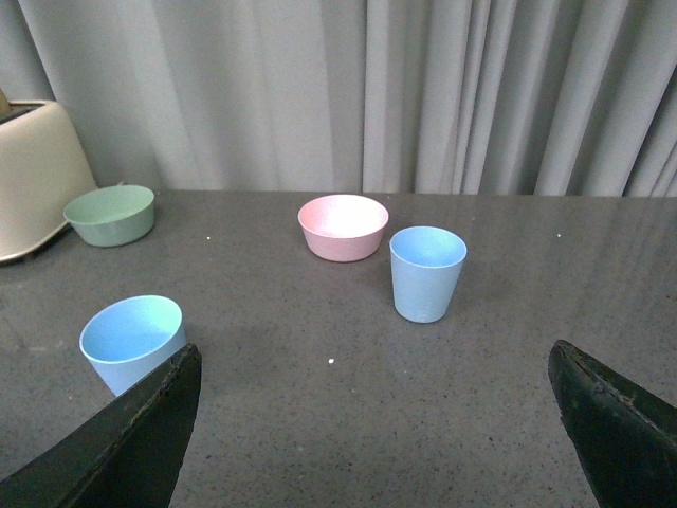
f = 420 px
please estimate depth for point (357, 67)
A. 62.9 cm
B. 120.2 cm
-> A
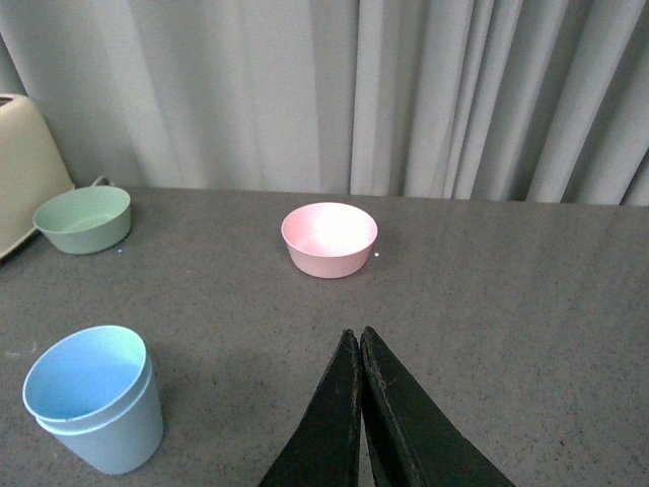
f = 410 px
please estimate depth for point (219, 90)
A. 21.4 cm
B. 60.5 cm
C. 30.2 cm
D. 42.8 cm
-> B
